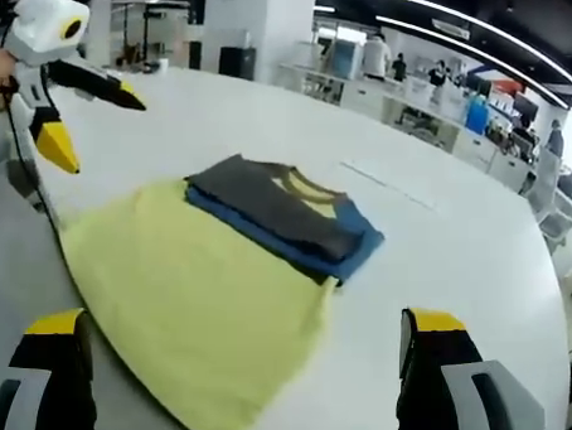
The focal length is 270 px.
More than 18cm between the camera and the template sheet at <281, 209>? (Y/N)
Y
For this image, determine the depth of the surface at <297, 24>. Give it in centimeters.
268.0cm
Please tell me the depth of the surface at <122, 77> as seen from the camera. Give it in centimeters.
118.5cm
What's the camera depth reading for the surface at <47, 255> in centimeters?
25.5cm
